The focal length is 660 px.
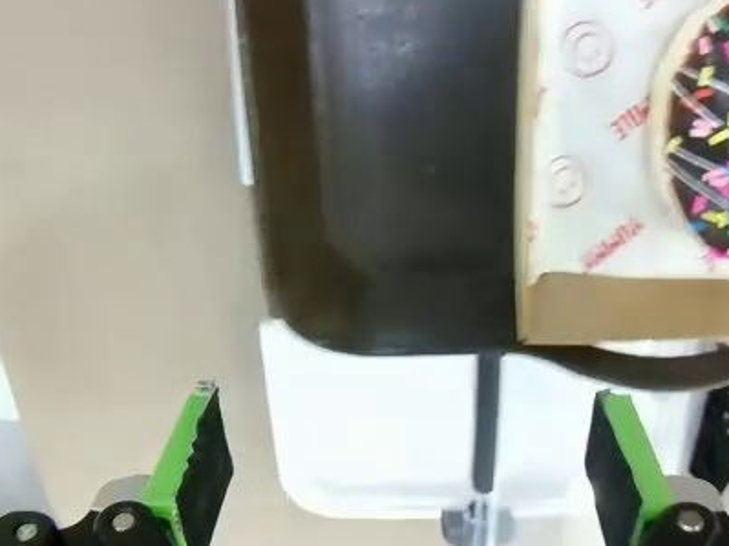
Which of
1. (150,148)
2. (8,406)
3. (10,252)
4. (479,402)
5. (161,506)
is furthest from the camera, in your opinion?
(8,406)

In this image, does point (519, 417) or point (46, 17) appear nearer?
point (46, 17)

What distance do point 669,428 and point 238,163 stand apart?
385 millimetres

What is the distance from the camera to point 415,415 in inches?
19.71

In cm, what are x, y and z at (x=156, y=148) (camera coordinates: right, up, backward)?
(-14.6, 8.5, -44.2)

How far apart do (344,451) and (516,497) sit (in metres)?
0.146

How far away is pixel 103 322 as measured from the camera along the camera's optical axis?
50.2 cm

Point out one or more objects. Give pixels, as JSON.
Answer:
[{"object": "brown tray", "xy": [377, 50]}]

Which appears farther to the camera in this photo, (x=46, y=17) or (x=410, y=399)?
(x=410, y=399)

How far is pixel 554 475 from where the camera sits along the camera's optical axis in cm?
51.4

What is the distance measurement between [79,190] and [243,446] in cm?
24.6

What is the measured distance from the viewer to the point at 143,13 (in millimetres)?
405

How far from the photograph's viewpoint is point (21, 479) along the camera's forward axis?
5.999 ft

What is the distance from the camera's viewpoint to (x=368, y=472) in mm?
527

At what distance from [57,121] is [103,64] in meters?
0.057

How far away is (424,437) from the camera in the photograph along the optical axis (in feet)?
1.667

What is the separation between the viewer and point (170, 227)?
0.464 meters

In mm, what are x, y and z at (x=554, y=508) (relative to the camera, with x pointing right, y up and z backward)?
(156, -197, -513)
